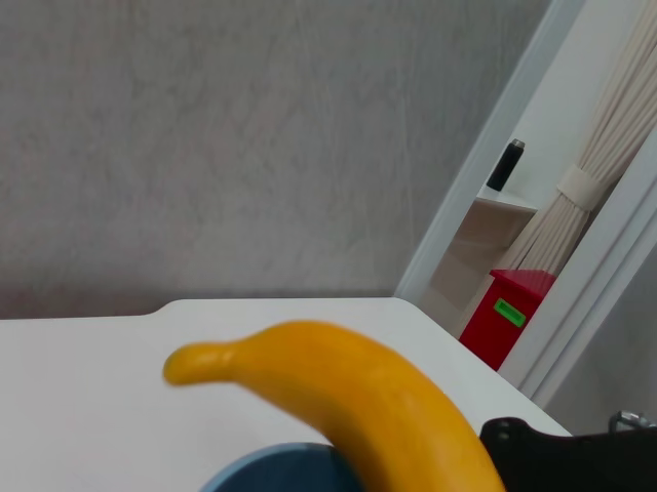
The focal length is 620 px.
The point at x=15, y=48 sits 37.1 centimeters from the camera.
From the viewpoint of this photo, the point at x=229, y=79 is 47.1 centimeters away.
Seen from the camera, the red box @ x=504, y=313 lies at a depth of 222.9 centimeters.
